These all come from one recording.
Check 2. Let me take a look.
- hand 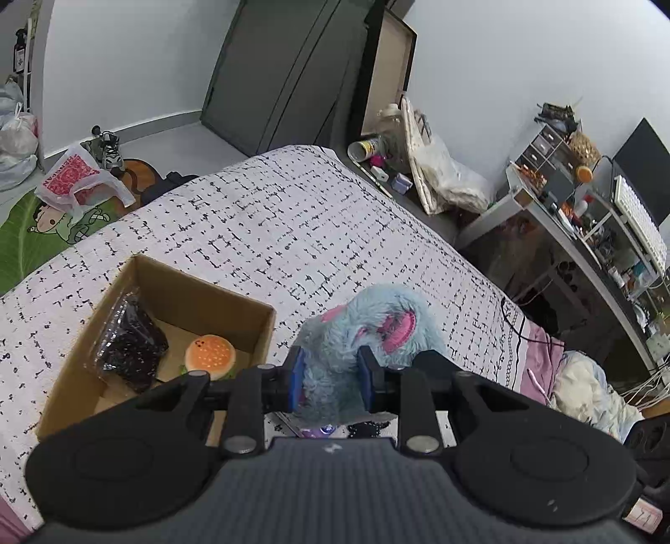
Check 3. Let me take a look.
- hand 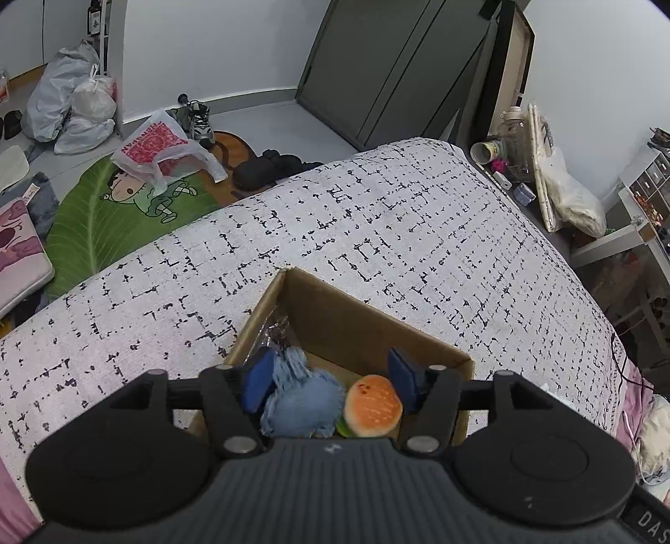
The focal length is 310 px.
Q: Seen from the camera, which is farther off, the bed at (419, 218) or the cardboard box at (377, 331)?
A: The bed.
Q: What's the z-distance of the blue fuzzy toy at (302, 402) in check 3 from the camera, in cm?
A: Roughly 19.4 centimetres.
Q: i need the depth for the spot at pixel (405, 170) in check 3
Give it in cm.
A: Estimated at 46.5 centimetres.
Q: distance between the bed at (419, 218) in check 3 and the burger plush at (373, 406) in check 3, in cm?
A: 28.1 centimetres or so.
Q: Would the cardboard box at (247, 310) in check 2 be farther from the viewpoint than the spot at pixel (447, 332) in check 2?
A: No
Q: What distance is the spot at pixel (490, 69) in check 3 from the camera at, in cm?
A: Looks like 55.8 centimetres.
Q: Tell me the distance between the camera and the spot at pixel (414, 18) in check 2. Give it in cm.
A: Approximately 79.2 centimetres.
